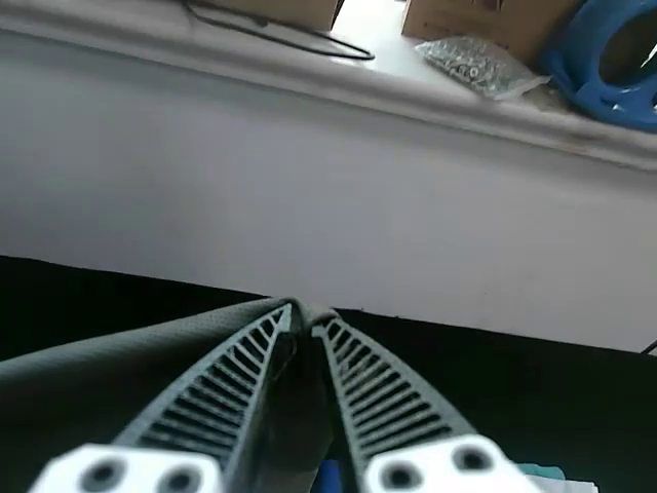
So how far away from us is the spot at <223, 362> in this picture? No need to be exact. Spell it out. Eleven centimetres
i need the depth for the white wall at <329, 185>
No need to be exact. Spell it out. Forty-seven centimetres
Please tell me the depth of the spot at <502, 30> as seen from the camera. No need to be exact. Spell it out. Forty-four centimetres
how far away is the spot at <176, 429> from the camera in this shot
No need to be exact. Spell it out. Nine centimetres
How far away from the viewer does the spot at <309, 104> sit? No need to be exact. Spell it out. Forty-three centimetres
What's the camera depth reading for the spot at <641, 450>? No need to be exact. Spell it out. Forty-five centimetres
